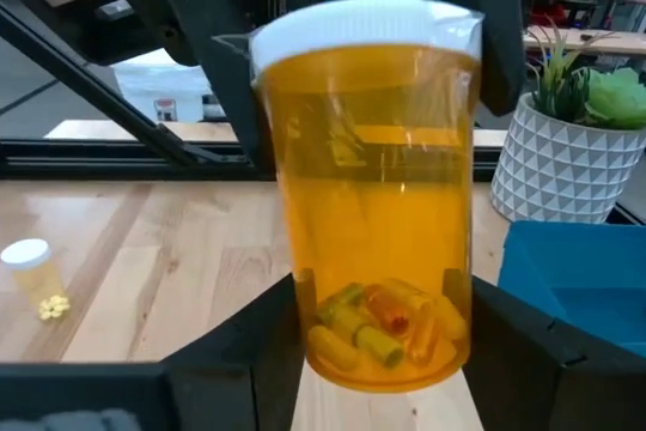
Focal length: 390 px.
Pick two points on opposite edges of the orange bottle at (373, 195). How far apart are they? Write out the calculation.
Physical size ≈ 3.8 cm
Edges: (282, 192), (471, 199)
Size in the image = √((471 − 282)² + (199 − 192)²) = 189 px
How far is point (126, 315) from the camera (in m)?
0.30
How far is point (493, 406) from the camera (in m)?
0.08
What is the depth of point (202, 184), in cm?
46.5
